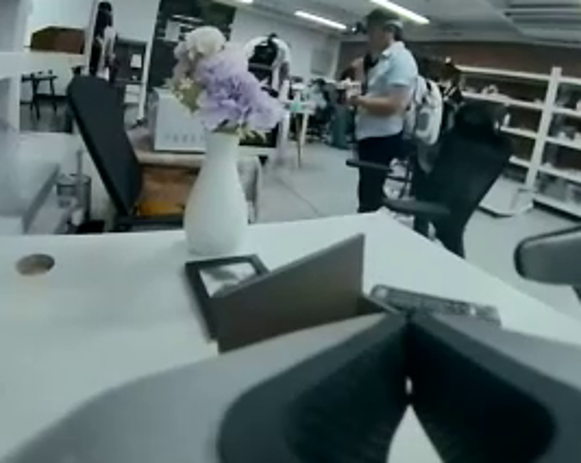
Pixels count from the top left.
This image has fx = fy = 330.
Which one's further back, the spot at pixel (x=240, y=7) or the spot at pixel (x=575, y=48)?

The spot at pixel (x=240, y=7)

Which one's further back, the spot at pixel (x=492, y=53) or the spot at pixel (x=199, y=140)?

The spot at pixel (x=492, y=53)

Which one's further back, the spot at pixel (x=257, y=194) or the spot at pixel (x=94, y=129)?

The spot at pixel (x=257, y=194)

